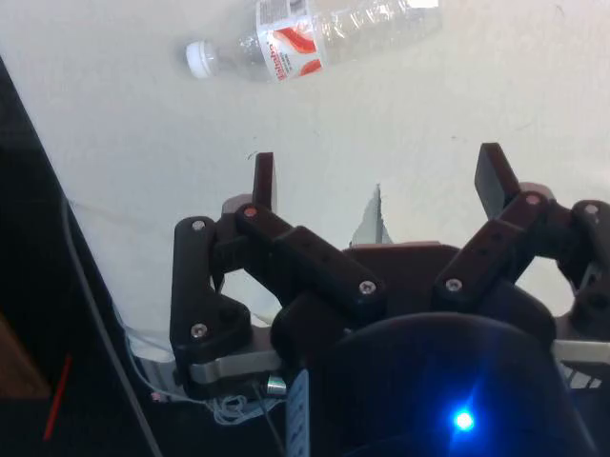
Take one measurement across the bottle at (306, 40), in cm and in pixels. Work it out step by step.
Actual span ≈ 20.3 cm
Edge pixels: (204, 40), (416, 40)
Span in pixels = 416 − 204 = 212 px
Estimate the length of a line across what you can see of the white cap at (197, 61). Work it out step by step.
Actual span ≈ 3.2 cm
Edge pixels: (194, 42), (201, 78)
Span in pixels = √((201 − 194)² + (78 − 42)²) = 37 px
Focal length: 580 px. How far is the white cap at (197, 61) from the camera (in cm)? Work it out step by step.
Distance from the camera = focal length × actual span ÷ span in pixels = 580 × 3.2 ÷ 37 = 50.2 cm
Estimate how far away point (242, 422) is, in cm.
111.1
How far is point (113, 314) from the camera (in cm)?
98.9
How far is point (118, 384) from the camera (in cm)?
113.4
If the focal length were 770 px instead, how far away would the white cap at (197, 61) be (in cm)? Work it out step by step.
Distance from the camera = focal length × actual span ÷ span in pixels = 770 × 3.2 ÷ 37 = 66.6 cm
